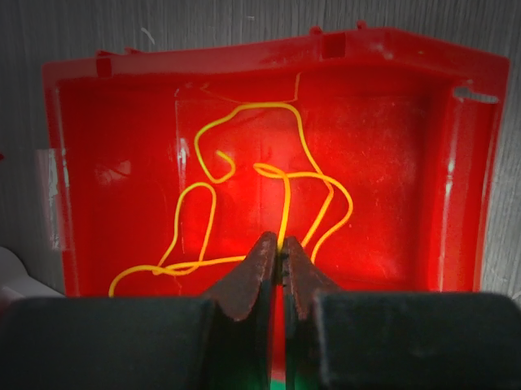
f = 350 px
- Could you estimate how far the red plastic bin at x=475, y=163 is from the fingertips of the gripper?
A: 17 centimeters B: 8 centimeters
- B: 8 centimeters
